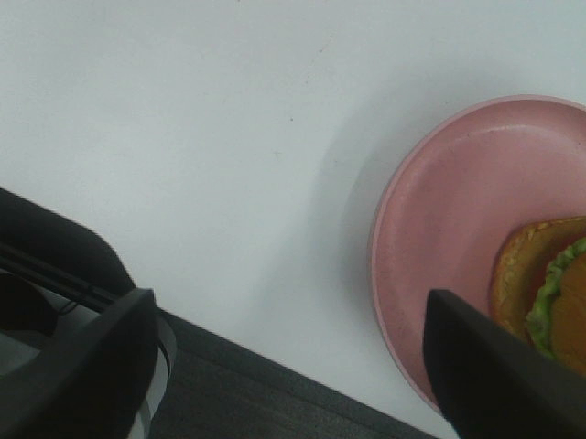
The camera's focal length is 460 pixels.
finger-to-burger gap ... 0.182 m
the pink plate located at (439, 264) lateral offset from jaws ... 0.096 m right
